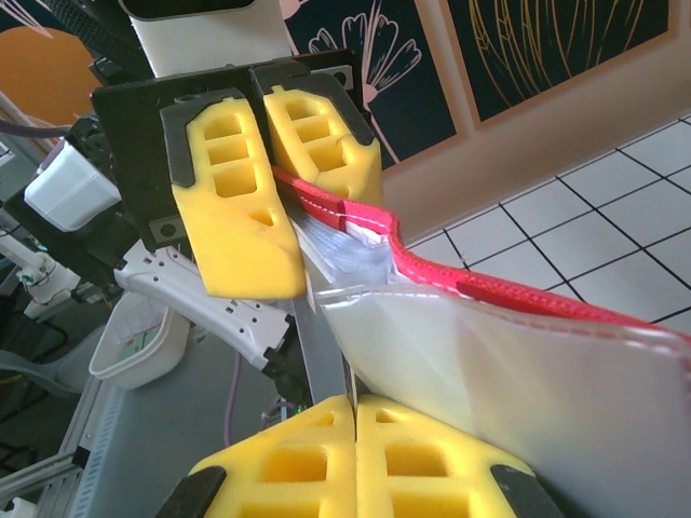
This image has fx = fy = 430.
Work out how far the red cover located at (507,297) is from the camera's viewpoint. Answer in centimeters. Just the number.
5.7
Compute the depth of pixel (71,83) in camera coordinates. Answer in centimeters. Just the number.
58.5
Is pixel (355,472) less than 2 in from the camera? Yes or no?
no
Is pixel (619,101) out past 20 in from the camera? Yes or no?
yes
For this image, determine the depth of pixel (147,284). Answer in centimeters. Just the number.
45.5
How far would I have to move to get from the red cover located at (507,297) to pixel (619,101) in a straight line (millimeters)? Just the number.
835
